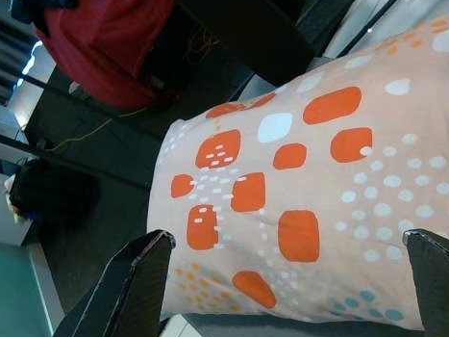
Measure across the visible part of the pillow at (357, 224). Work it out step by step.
Actual size: about 36.0 cm
Opposite edges: (357, 52), (357, 320)
Size in the image = 320 - 52 = 268 px
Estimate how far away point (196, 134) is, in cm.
70.4
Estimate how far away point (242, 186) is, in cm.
55.4
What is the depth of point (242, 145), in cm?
59.3
